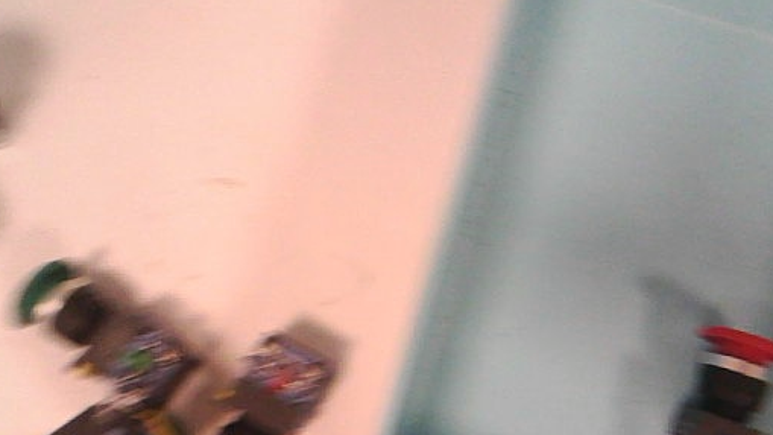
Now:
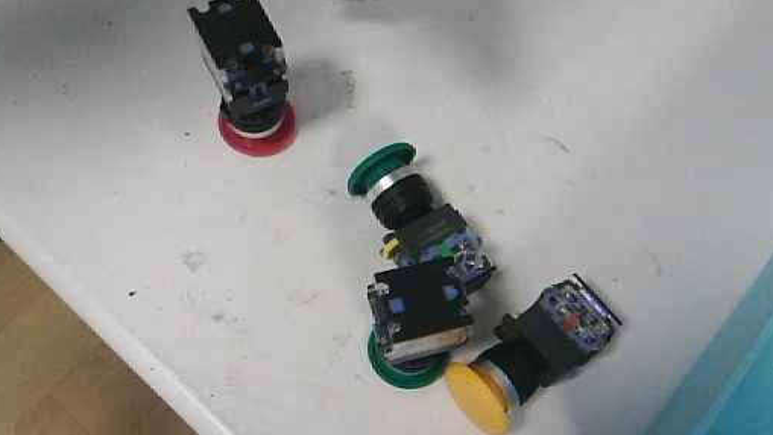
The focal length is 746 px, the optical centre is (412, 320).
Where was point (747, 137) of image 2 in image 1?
[414, 97]
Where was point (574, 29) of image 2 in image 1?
[206, 45]
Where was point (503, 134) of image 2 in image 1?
[170, 192]
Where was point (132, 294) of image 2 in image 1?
out of view
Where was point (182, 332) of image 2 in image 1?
out of view
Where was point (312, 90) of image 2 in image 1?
out of view
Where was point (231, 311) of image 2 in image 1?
out of view
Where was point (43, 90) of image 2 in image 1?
out of view
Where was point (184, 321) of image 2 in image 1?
out of view
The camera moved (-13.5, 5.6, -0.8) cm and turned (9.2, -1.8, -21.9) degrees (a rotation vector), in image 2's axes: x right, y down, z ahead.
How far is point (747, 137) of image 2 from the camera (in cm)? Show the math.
In image 1: (414, 97)
Lens distortion: small
With the camera's turn undone = (414, 97) rotated by (-9.2, 1.8, 21.9) degrees = (495, 240)
Disparity in x = 495 - 747 = -252 px
Pixels from centre = 495 - 412 = 83 px
Depth = (focal length * move right - pixels from centre * move ahead) / disparity = (746 * (-13.5) - 83 * (-0.8)) / (-252) = (-10071 - (-66.4)) / (-252) = -10004.6 / (-252) = 39.7 cm
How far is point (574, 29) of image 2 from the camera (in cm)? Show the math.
In image 1: (206, 45)
Lens distortion: small
With the camera's turn undone = (206, 45) rotated by (-9.2, 1.8, 21.9) degrees = (329, 125)
Disparity in x = 329 - 574 = -245 px
Pixels from centre = 329 - 412 = -83 px
Depth = (focal length * move right - pixels from centre * move ahead) / disparity = (746 * (-13.5) - (-83) * (-0.8)) / (-245) = (-10071 - 66.4) / (-245) = -10137.4 / (-245) = 41.4 cm
